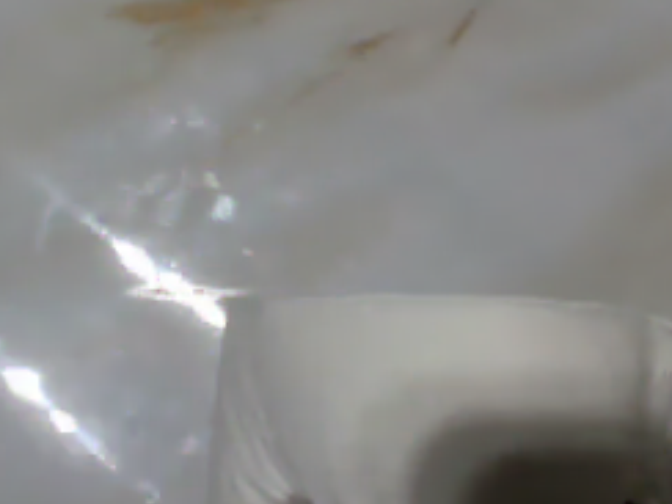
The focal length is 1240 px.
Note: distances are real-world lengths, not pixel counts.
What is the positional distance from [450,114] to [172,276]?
0.273ft

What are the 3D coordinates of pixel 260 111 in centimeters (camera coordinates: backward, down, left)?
(-32.4, -3.7, 2.0)

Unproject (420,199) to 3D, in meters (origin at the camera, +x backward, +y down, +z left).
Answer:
(-0.323, -0.013, -0.022)

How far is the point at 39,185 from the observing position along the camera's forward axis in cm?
32.1

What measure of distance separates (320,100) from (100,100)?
5.8 cm

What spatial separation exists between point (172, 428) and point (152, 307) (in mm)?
31

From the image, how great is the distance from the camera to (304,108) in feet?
1.065

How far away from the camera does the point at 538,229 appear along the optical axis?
32.3cm

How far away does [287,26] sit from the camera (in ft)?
1.072

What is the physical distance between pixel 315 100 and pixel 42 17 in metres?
0.076

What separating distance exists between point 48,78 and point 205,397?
94 millimetres

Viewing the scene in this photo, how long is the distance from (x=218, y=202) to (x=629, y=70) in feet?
0.364

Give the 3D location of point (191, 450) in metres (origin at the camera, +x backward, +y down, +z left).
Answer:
(-0.315, 0.050, 0.037)

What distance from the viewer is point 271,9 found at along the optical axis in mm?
327

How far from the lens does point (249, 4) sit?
327 millimetres

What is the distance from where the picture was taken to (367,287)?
1.050 ft

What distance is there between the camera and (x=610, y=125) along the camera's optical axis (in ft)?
1.071

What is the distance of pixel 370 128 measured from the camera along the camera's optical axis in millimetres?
325
